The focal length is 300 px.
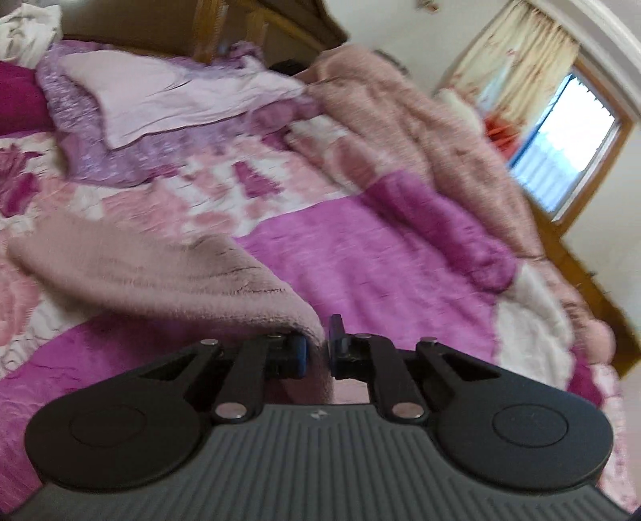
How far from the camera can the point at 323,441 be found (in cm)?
5.1

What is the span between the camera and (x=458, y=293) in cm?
54.3

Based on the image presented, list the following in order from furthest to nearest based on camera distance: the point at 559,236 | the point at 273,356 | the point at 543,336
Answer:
the point at 559,236 > the point at 543,336 > the point at 273,356

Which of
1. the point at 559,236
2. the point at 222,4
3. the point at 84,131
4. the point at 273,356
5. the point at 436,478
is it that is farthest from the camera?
the point at 559,236

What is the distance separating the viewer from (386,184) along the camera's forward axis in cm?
59.5

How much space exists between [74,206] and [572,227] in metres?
3.282

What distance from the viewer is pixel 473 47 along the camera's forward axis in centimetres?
190.5

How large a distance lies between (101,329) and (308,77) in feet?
3.034

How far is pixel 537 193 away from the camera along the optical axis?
2364mm

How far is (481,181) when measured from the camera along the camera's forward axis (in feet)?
2.391

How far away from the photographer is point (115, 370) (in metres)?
0.143

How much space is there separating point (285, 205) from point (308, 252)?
10.1 cm

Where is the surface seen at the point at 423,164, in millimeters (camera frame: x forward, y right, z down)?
(701, 257, -221)

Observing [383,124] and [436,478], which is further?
[383,124]

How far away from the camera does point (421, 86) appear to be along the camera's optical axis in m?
2.299

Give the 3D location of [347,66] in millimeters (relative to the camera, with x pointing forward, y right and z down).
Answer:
(809, 86, -579)

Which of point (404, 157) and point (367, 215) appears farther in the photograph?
point (404, 157)

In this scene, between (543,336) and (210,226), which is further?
(543,336)

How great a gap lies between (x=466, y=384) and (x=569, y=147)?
3.262 m

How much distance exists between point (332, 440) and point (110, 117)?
1.251 ft

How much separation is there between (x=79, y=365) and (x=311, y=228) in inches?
14.13

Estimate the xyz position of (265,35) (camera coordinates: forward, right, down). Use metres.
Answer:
(0.973, -0.224, -0.877)

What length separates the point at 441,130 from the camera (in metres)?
0.765
